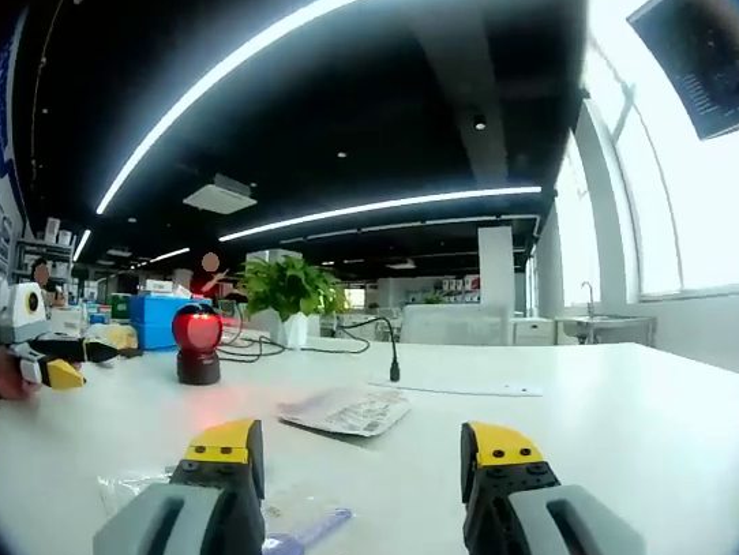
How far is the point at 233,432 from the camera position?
0.082 meters

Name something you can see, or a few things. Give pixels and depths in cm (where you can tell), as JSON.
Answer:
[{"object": "blue strip", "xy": [285, 552]}, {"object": "red-lit black scanner", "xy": [197, 347], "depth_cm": 40.3}, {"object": "broad white table", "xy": [630, 413]}, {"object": "printed flat pouch", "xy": [340, 412], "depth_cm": 30.6}]

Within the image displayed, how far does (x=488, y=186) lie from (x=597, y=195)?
2.030 metres

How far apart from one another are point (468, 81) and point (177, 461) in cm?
279.6

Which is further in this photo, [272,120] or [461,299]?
[461,299]

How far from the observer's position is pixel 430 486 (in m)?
0.167

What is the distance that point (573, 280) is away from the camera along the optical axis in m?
2.935

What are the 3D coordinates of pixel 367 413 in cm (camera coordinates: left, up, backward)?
(0.3, -15.4, -30.3)

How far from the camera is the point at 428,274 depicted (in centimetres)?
528.6

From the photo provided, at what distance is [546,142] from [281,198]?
377.3 cm

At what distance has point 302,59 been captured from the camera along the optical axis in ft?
5.995

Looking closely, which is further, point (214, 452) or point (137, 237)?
point (137, 237)

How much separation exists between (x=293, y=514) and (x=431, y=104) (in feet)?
9.616

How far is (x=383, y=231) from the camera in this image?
17.156 ft

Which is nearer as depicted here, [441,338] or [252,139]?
[441,338]

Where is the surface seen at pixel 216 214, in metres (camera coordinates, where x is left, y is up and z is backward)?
(2.751, 1.145, -4.599)

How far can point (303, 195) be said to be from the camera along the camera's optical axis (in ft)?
13.726

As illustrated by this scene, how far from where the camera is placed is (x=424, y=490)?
0.534 feet
